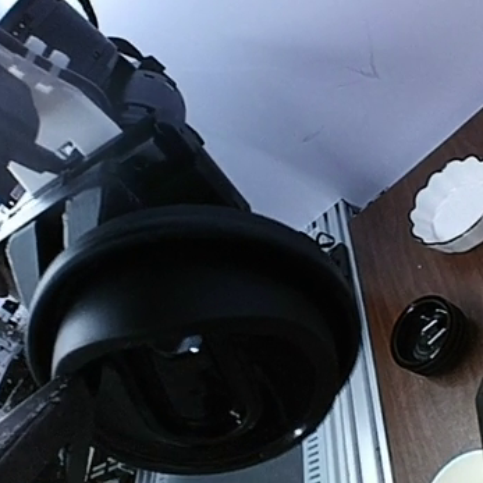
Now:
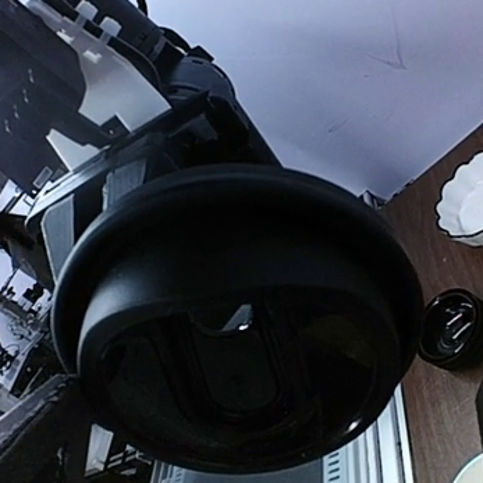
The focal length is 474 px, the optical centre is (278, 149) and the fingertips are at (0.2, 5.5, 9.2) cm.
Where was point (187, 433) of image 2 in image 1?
[154, 442]
